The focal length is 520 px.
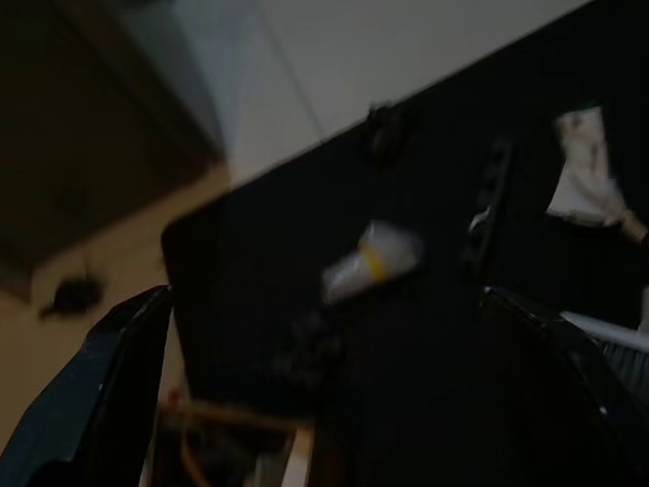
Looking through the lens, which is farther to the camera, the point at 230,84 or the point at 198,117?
the point at 230,84

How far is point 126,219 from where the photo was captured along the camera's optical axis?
2.825ft

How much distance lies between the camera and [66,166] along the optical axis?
0.742 m

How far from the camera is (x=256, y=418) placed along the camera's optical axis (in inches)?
19.07

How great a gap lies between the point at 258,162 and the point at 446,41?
0.354 metres

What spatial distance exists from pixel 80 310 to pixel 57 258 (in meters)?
0.148

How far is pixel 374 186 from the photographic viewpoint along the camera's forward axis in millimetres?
718

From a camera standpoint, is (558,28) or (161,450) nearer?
(161,450)

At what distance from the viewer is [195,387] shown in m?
0.660

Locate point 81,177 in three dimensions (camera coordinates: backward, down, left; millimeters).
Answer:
(-765, -102, 376)

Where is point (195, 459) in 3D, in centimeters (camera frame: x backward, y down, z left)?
(-52.6, 22.7, 13.5)

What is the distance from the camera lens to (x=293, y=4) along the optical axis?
0.983m

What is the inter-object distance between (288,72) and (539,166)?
46.4cm

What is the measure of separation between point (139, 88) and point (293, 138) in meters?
0.252

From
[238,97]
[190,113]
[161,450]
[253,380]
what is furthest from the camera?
[238,97]

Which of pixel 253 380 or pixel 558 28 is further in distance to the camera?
pixel 558 28

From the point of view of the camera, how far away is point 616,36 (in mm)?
705

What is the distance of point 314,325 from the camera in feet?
1.975

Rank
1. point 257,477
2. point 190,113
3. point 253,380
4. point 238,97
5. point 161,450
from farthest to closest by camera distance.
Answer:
point 238,97 > point 190,113 > point 253,380 > point 161,450 > point 257,477

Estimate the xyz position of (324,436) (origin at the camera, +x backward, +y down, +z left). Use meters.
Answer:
(-0.494, 0.187, 0.000)

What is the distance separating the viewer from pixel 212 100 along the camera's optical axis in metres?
0.928

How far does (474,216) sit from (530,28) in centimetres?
33.4

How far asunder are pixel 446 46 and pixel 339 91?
179 millimetres
